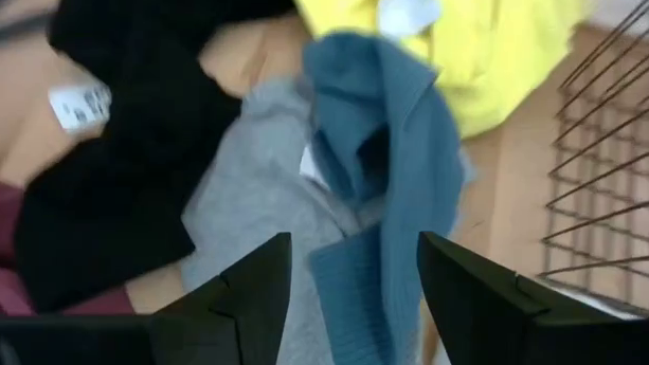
### Checking: how far is the spot at pixel <108, 11> from my camera right now? Measure in inches.
8.8in

### Distance of the spot at pixel <548, 175> from the lens? Measure in inches.
9.9in

### I'd like the distance from the camera to the spot at pixel <561, 115>. Measure in inches.
10.5in

